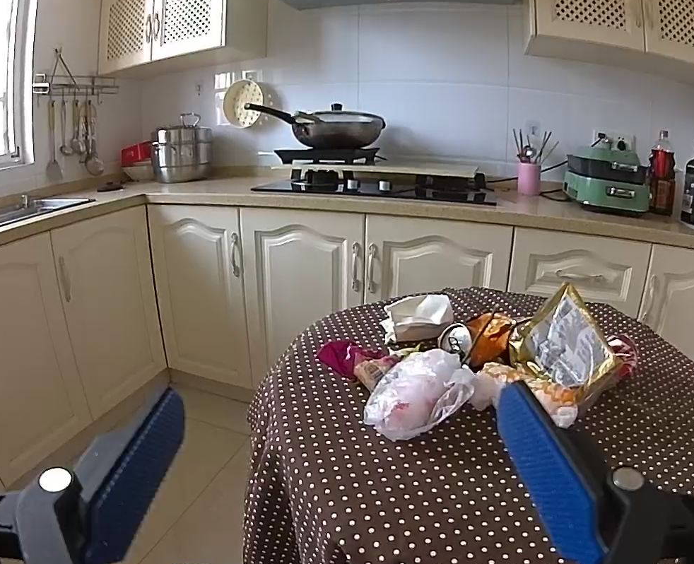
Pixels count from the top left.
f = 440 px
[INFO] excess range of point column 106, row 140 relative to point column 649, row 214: 0.6 m
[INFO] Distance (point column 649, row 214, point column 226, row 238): 1.4 m
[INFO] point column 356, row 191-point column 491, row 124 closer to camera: point column 356, row 191
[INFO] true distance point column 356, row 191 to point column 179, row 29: 1.1 m
